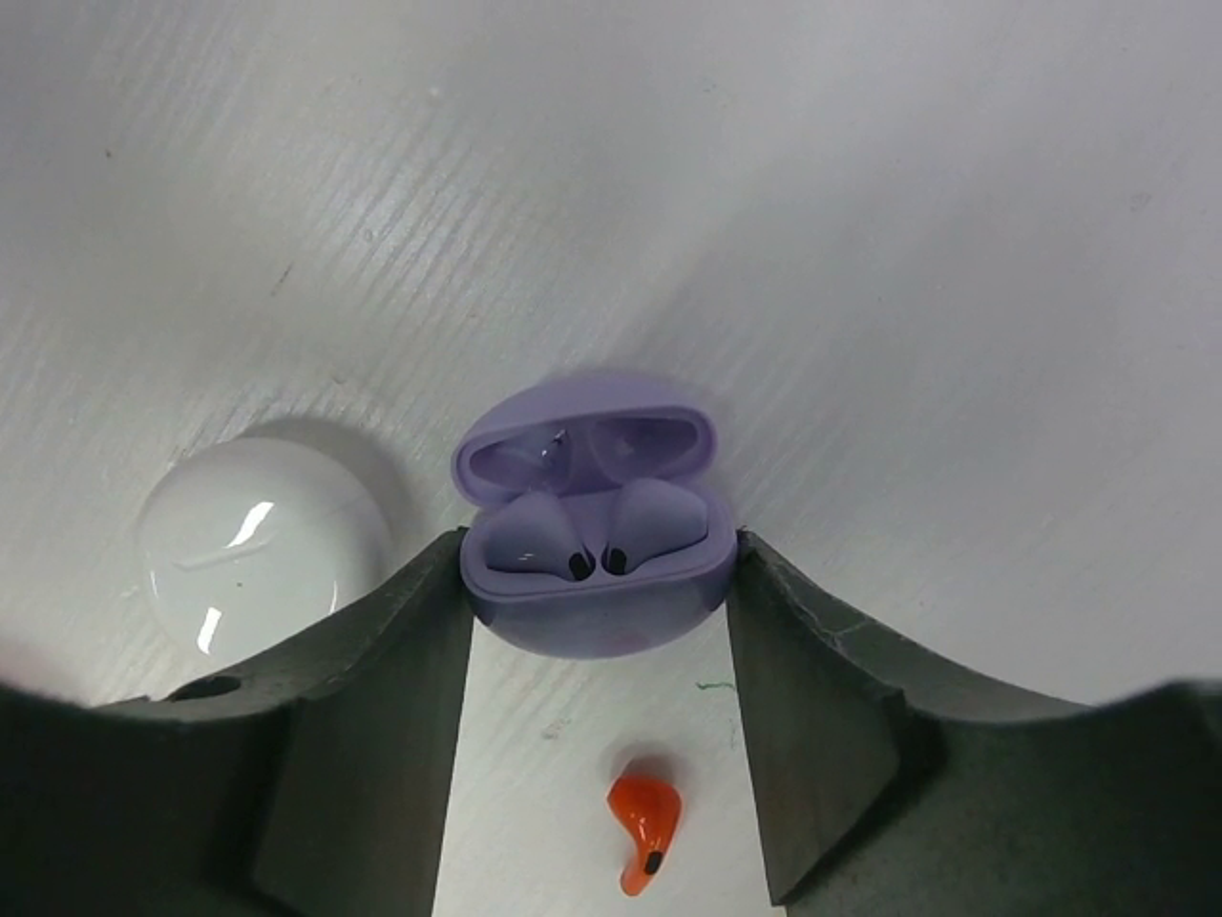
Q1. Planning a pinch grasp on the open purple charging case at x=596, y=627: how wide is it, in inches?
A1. 1.7 inches

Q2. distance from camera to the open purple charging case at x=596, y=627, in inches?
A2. 5.0 inches

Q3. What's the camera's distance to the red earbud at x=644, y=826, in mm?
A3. 158 millimetres

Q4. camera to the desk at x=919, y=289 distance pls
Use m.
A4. 0.138 metres

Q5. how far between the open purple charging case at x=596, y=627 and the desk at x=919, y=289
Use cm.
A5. 8.6 centimetres

